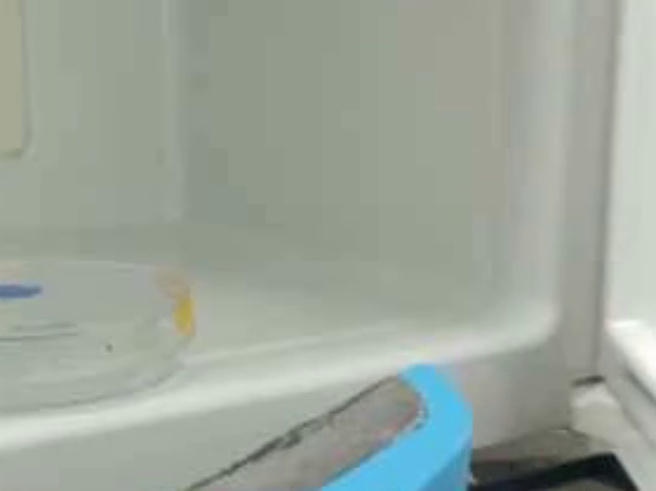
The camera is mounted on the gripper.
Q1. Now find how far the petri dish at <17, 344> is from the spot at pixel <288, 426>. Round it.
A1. 9 cm

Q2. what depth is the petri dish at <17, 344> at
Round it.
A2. 31 cm

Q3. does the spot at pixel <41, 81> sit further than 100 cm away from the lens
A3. no

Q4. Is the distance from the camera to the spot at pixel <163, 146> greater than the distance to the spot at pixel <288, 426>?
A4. yes

